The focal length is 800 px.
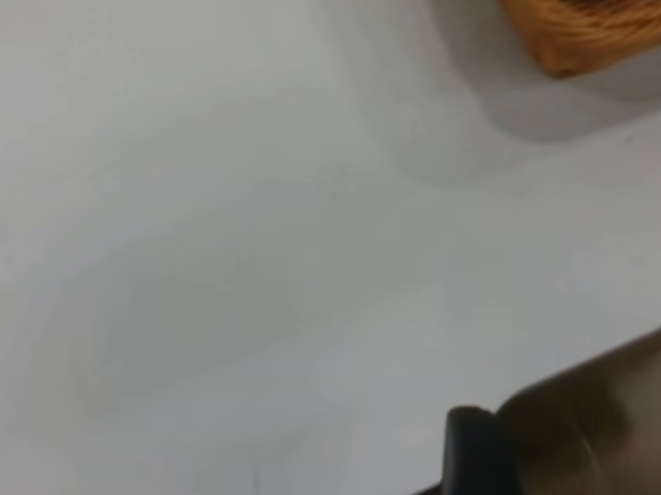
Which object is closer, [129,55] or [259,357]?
[259,357]

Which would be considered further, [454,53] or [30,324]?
[454,53]

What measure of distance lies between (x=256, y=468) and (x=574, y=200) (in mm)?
213

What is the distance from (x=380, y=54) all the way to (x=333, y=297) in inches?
6.01

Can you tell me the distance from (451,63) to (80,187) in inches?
8.47

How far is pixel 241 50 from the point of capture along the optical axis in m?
0.463

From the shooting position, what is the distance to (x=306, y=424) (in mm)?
367

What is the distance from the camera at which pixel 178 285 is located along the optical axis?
398 millimetres

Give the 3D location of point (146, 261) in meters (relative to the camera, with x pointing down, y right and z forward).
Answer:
(0.007, -0.092, 0.404)

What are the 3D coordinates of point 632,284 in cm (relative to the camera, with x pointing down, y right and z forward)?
(1.8, 15.0, 40.2)

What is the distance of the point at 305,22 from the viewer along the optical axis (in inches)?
18.56

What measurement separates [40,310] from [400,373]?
0.579 ft

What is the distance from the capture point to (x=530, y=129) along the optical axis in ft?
1.457

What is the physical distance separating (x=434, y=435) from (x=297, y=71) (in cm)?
21.7

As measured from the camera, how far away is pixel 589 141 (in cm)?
44.2

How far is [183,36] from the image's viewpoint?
0.466 m

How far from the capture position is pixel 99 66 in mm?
455

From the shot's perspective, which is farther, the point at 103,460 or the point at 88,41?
the point at 88,41

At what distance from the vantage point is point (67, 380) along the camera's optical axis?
37.5 cm

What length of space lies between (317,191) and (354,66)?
83mm

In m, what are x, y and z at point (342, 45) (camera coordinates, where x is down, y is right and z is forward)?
(-0.115, 0.007, 0.465)
